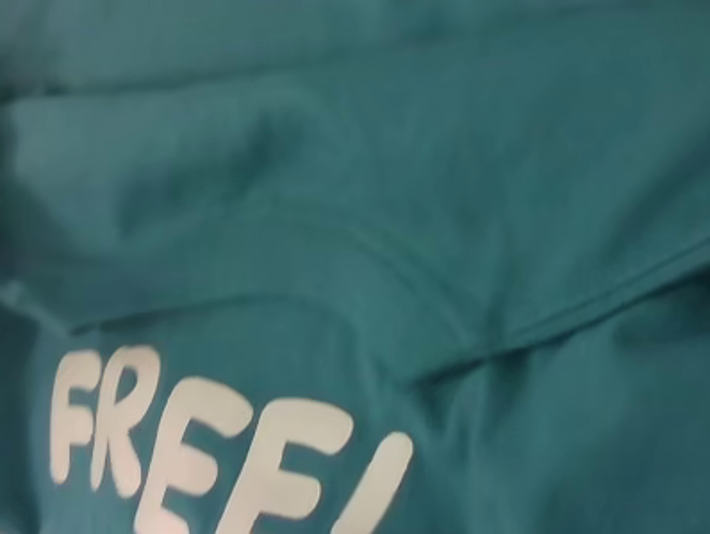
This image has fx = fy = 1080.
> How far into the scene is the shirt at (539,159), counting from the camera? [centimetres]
The estimated depth of the shirt at (539,159) from the camera is 27.4 cm.
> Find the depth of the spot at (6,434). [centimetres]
Looking through the camera, the spot at (6,434) is about 41.9 cm away.
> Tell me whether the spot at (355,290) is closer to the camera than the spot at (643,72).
no
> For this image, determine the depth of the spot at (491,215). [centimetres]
From the viewpoint of this photo, the spot at (491,215) is 28.1 cm away.
